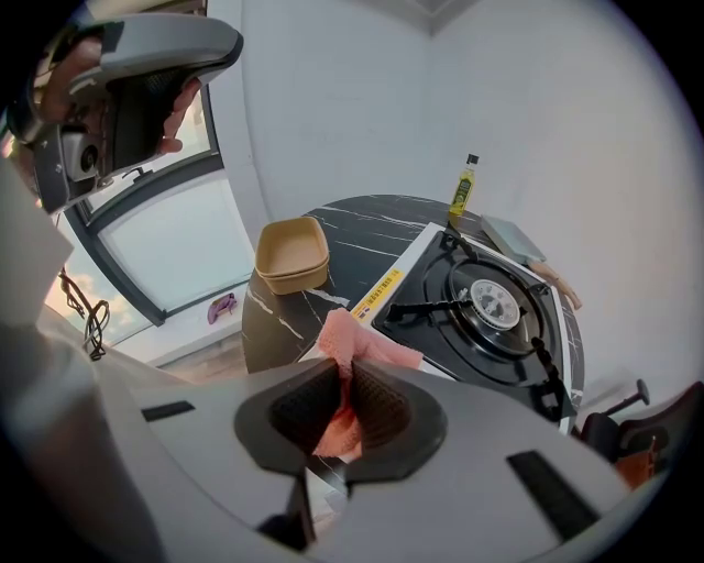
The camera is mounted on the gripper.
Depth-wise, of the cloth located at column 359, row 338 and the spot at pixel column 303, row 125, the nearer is the cloth located at column 359, row 338.
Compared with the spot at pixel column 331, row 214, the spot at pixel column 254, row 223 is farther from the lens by 159 millimetres.
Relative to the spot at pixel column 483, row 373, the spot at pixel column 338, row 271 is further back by 201 millimetres.
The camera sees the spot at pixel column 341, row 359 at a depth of 99 millimetres.
